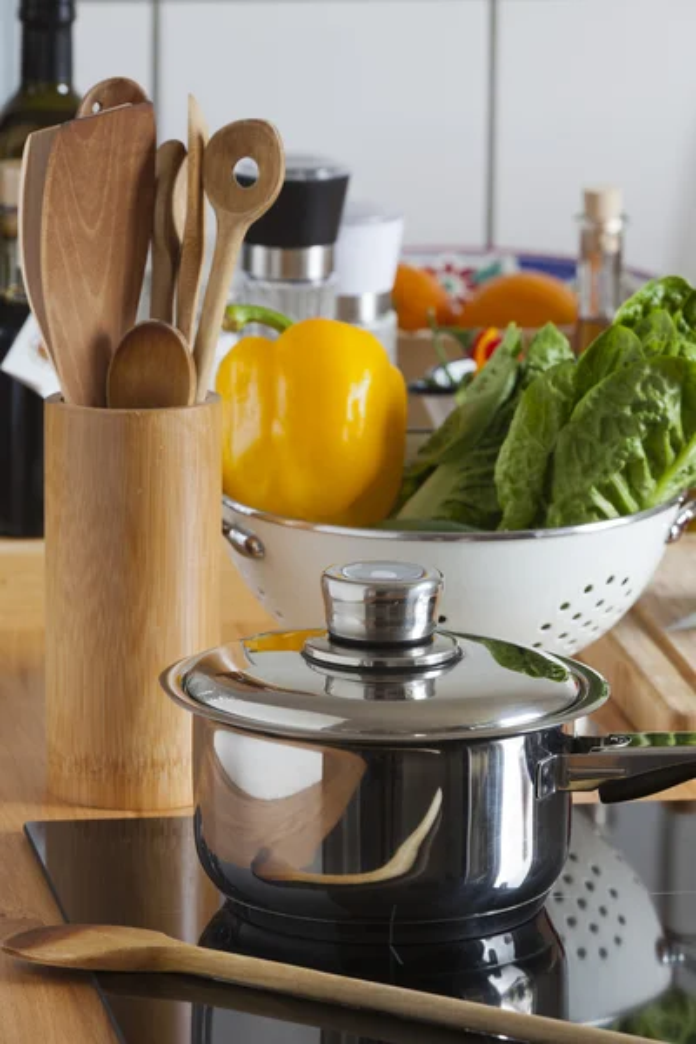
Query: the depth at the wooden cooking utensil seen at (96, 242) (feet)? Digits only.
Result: 4.0
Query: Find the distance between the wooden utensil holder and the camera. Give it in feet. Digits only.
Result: 4.1
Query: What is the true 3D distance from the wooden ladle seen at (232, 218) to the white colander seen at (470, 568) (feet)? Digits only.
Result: 0.7
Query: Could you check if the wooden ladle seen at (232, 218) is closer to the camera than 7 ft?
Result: Yes
